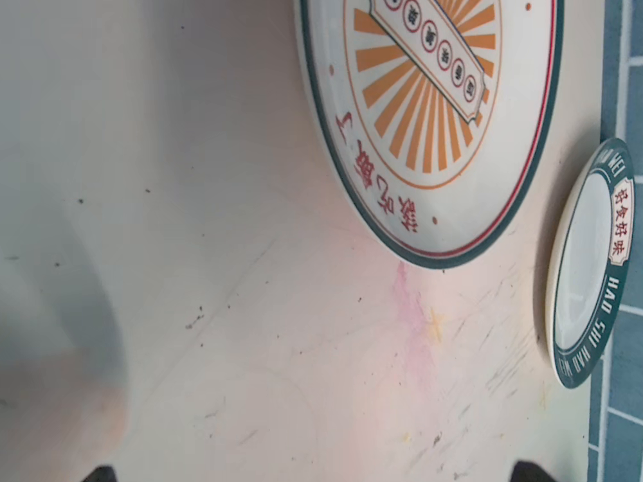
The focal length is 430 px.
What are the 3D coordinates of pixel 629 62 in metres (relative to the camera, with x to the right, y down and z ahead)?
(0.245, -0.133, 0.348)

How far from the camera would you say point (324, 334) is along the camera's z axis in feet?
0.552

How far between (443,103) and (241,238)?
111mm

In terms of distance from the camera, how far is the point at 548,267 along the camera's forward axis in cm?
32.3

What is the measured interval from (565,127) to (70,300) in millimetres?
320

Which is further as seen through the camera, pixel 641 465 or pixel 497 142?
pixel 641 465

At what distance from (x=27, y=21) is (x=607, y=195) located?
0.409 metres

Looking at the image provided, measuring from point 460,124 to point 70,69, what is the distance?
0.163 metres

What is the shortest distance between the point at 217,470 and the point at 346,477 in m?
0.073

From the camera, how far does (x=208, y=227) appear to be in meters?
0.127

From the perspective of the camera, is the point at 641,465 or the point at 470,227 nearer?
the point at 470,227

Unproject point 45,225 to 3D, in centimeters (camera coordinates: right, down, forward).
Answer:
(-6.4, -0.3, 9.8)

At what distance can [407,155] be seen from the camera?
0.178 metres

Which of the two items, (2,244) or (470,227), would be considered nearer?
(2,244)

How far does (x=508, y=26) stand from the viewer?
0.713 feet

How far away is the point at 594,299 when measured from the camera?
1.271 feet

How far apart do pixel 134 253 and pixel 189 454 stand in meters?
0.063

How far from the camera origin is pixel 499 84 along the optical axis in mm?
221

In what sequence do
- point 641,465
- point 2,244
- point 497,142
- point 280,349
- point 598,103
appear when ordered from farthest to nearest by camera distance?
1. point 641,465
2. point 598,103
3. point 497,142
4. point 280,349
5. point 2,244

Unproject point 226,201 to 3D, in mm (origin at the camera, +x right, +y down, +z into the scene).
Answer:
(-29, -11, 130)

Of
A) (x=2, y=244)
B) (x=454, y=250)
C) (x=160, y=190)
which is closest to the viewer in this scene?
(x=2, y=244)

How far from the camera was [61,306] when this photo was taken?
0.103 m

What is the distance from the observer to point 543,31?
22.8 cm
